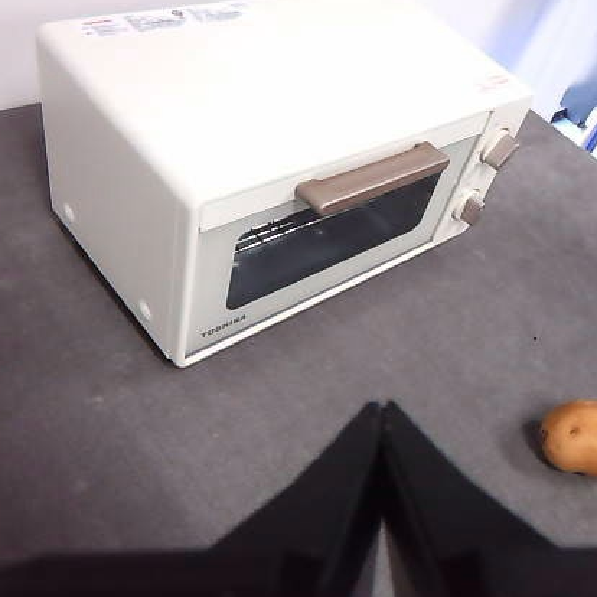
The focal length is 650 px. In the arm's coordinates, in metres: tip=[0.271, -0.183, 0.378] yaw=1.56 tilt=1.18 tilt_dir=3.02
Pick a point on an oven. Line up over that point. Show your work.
Oven: pixel (267, 74)
Where the gripper would land: below the picture
Offset right in the picture ≈ -0.052 m
Offset up in the picture ≈ 0.400 m
Picture right, in the arm's axes = (cos(yaw), sin(yaw)) = (cos(1.56), sin(1.56)) = (0.011, 1.000)
Picture up, in the arm's axes = (-sin(yaw), cos(yaw)) = (-1.000, 0.011)
Move = offset right · picture right + offset up · picture up = -0.052 · (0.011, 1.000) + 0.400 · (-1.000, 0.011) = (-0.401, -0.048) m
Target = tip + move = (0.271, -0.183) + (-0.401, -0.048) = (-0.130, -0.231) m
Distance to move = √((-0.401)² + (-0.048)²) = 0.404 m
Lined up to begin with (within 0.02 m)? 0.404 ≥ 0.02, so no
